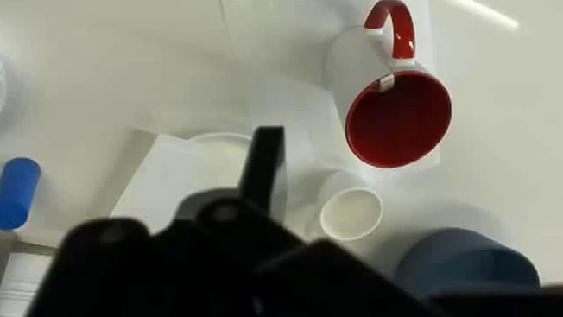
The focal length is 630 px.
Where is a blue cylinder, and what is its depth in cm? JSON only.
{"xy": [10, 206], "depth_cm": 49.8}
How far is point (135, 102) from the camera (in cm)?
54.6
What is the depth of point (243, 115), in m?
0.576
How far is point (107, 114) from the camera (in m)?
0.545
